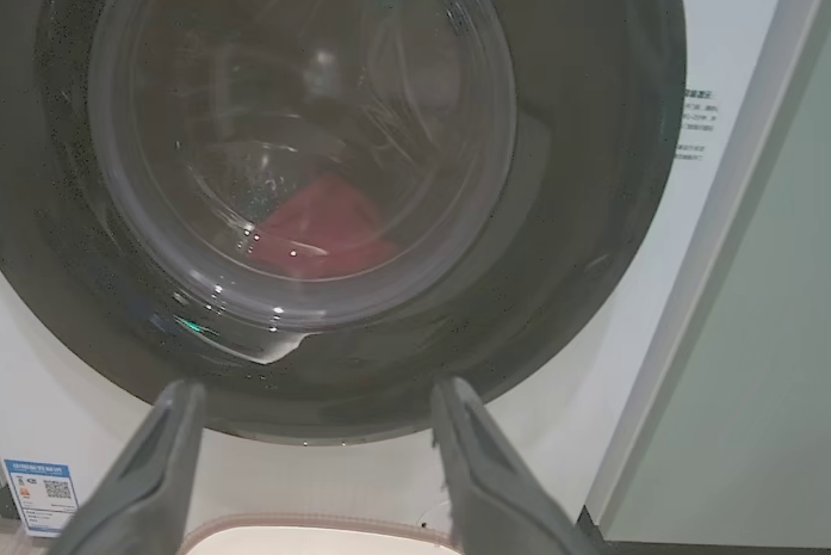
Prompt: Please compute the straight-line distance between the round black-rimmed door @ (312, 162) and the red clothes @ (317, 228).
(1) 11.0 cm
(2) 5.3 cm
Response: 2

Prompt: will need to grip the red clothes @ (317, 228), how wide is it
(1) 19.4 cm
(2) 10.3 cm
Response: 2

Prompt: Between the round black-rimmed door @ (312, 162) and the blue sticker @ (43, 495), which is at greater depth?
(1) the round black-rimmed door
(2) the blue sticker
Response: 2

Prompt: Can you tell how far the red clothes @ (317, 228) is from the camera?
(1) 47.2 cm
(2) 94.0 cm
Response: 1

